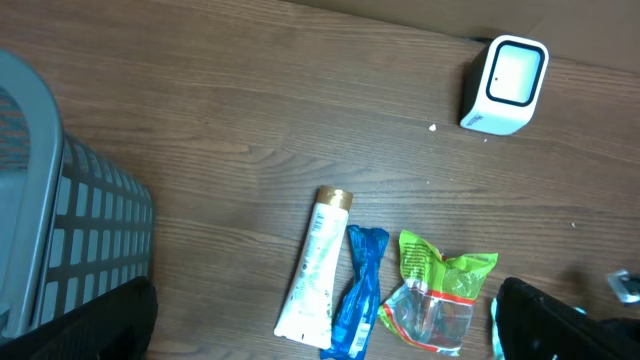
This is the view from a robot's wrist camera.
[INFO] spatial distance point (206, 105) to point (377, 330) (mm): 416
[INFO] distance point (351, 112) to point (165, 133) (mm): 283
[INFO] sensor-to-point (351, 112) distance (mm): 511
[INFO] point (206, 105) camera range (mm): 493
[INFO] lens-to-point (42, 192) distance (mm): 191
